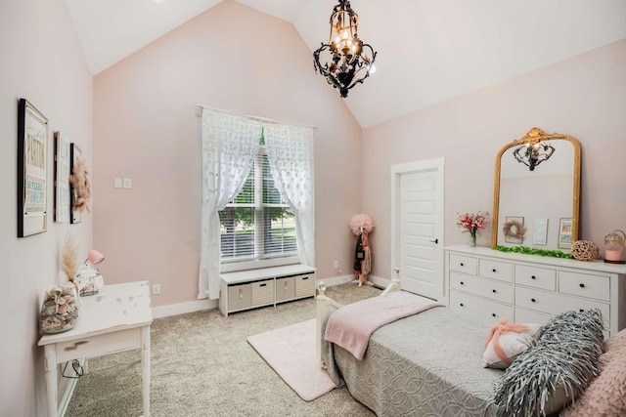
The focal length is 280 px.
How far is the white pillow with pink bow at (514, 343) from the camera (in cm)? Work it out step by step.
Endpoints: (483, 366), (540, 325)
Physical size ≈ 34.8 cm
Apparent size = √((540 − 483)² + (366 − 325)²) = 70 px
Distance = focal length × physical size ÷ apparent size = 280 × 34.8 ÷ 70 = 139.2 cm
